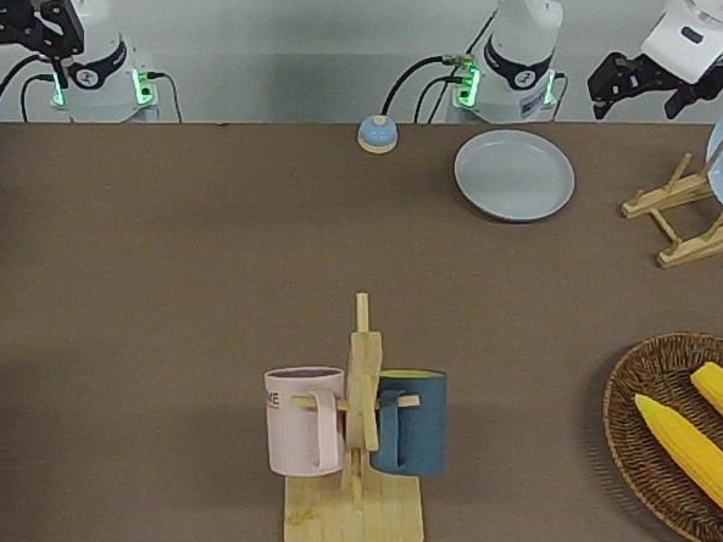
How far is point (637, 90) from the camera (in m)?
0.850
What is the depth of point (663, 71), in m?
0.803
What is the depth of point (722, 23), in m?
0.713
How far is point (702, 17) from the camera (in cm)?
71.8
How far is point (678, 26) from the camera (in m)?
0.727
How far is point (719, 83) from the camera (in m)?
0.855
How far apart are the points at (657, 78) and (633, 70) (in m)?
0.029
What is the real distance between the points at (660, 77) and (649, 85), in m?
0.014
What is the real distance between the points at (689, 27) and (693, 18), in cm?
0.9
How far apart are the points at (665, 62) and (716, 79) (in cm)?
16.4
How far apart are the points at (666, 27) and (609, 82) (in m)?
0.115
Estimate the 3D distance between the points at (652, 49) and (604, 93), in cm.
12.9
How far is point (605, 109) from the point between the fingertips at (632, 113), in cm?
5.7
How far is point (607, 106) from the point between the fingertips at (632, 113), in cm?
5.9
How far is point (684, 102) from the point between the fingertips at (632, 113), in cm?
5.9
